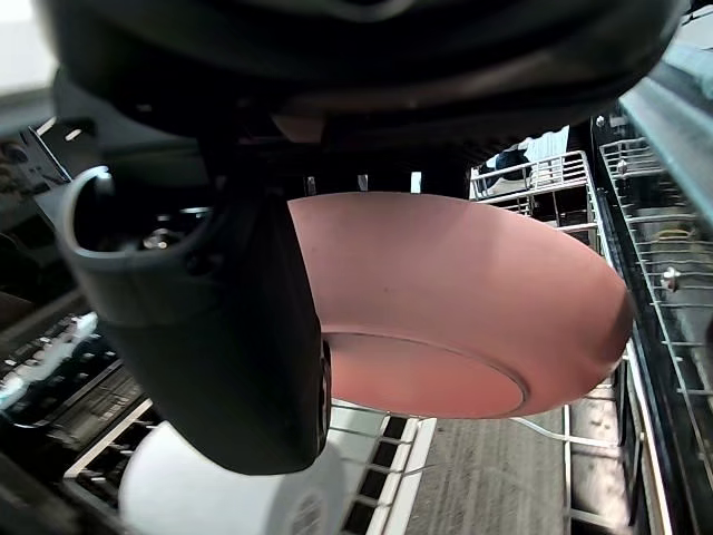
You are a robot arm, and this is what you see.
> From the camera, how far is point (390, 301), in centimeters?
around 9.6 cm
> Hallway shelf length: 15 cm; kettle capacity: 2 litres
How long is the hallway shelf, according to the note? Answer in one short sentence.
The hallway shelf is 15 cm long.
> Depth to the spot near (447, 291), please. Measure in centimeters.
around 9.6 cm
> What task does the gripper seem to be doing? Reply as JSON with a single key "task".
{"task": "loading or unloading a dishwasher"}
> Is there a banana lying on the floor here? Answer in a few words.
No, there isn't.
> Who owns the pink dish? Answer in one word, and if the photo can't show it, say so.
Unknown
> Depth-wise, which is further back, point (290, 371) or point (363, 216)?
point (363, 216)
